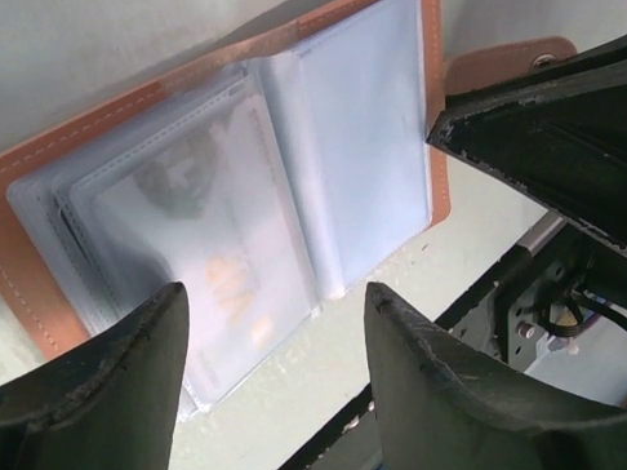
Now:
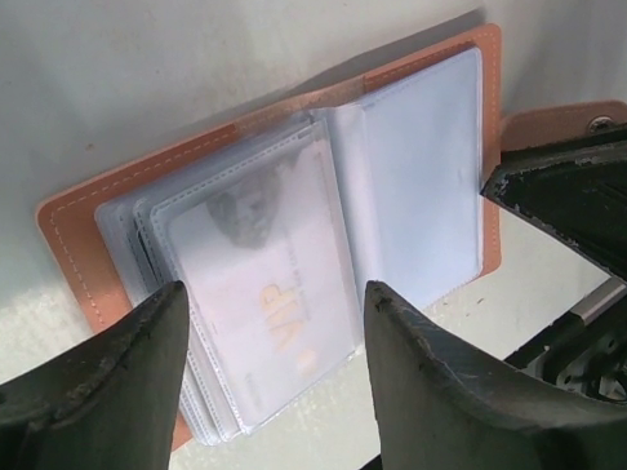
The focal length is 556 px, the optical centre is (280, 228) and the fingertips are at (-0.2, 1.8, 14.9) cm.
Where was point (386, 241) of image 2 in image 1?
[334, 200]
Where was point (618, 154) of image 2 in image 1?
[562, 91]
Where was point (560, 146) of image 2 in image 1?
[504, 87]
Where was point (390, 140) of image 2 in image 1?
[330, 90]
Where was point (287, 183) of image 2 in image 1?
[222, 146]
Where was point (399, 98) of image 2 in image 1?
[337, 43]
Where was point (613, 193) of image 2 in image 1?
[558, 131]
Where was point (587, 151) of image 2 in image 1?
[531, 90]
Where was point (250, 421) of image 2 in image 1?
[208, 399]
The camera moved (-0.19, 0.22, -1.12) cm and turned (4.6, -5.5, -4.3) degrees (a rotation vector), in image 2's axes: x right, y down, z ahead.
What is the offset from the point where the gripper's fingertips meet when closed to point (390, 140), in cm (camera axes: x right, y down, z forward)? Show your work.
In image 1: (330, 90)
Lens distortion: small
Corrected for the turn = (330, 90) rotated by (-4.6, 5.5, 4.3) degrees = (392, 141)
Shift in x = 392 - 390 = 2 px, too small to triangulate
Depth ~ 17.7 cm
Right of the camera = (x - centre x) * depth / focal length = (390 - 280) * 17.7 / 556 = 3.5 cm
Down from the camera = (y - centre y) * depth / focal length = (140 - 228) * 17.7 / 556 = -2.8 cm
From the fingertips = (right, down, depth) - fingertips = (3.5, -2.8, 17.7) - (-0.2, 1.8, 14.9) = (3.7, -4.6, 2.8) cm
If I closed now, would that point be between the fingertips? no
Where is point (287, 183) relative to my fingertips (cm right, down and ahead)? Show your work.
In image 1: (222, 146)
Lens distortion: small
Corrected for the turn = (222, 146) rotated by (-4.6, 5.5, 4.3) degrees = (280, 189)
Shift in x = 280 - 287 = -7 px, too small to triangulate
Depth ~ 16.1 cm
Right of the camera = (x - centre x) * depth / focal length = (287 - 280) * 16.1 / 556 = 0.2 cm
Down from the camera = (y - centre y) * depth / focal length = (183 - 228) * 16.1 / 556 = -1.3 cm
From the fingertips = (right, down, depth) - fingertips = (0.2, -1.3, 16.1) - (-0.2, 1.8, 14.9) = (0.4, -3.1, 1.2) cm
If I closed now, would that point be between the fingertips? no
